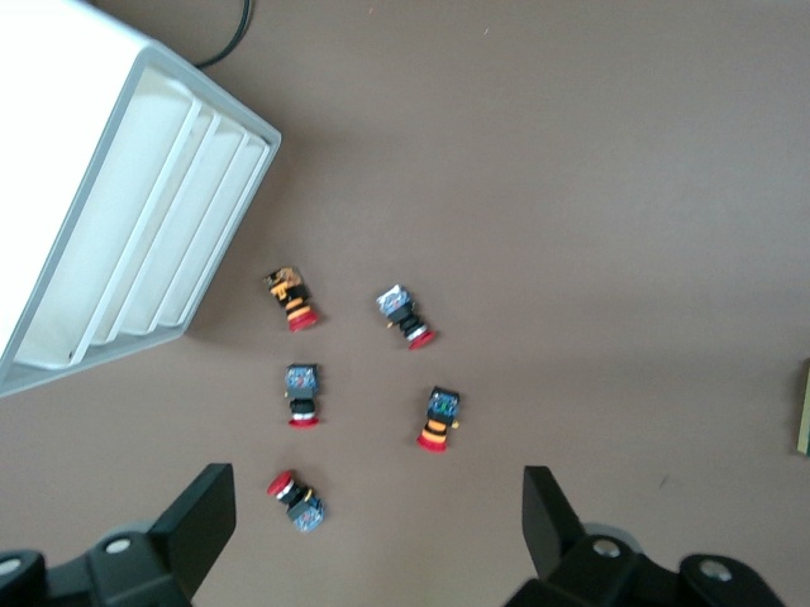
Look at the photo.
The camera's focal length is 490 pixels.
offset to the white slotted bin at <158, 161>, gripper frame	0.195 metres left, then 0.162 metres up, then 0.249 metres forward
